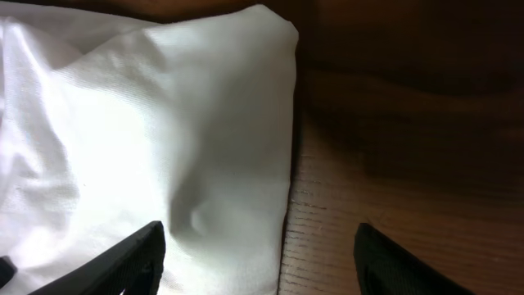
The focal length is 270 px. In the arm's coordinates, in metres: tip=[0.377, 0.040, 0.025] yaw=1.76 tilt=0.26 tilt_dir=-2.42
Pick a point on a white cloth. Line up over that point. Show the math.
White cloth: at (146, 103)
Spot straight below the gripper: (268, 209)
Gap right in the picture ≈ -0.053 m
Gap up in the picture ≈ 0.048 m
Picture right, in the arm's axes = (cos(yaw), sin(yaw)) = (cos(1.76), sin(1.76)) = (-0.188, 0.982)
Picture up, in the arm's axes = (-sin(yaw), cos(yaw)) = (-0.982, -0.188)
Move = gap right · picture right + gap up · picture up = -0.053 · (-0.188, 0.982) + 0.048 · (-0.982, -0.188) = (-0.037, -0.061) m
New position = tip + move = (0.377, 0.040) + (-0.037, -0.061) = (0.340, -0.021) m
Length of the move = √((-0.037)² + (-0.061)²) = 0.071 m
Lined up already (within 0.02 m)? 0.071 ≥ 0.02, so no
